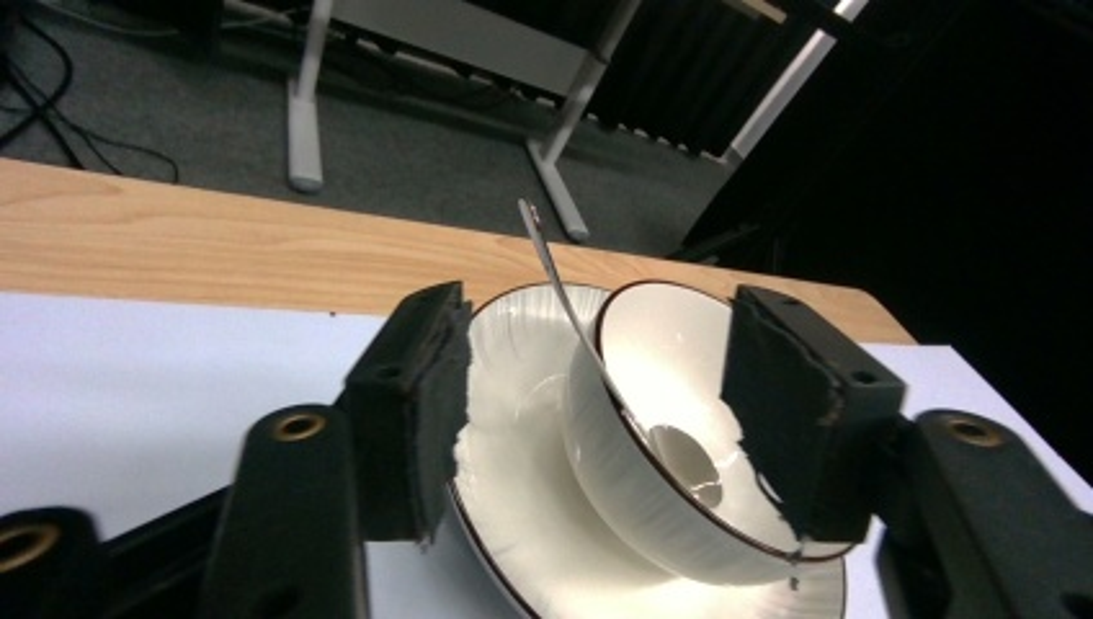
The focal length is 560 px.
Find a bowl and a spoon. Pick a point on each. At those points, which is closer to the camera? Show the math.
Bowl: pixel (676, 493), depth ≈ 15.6 cm
Spoon: pixel (676, 450), depth ≈ 22.9 cm
Comparison: 15.6 < 22.9
Answer: bowl
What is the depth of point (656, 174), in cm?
232.5
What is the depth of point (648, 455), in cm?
16.0
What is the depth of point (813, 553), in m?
0.165
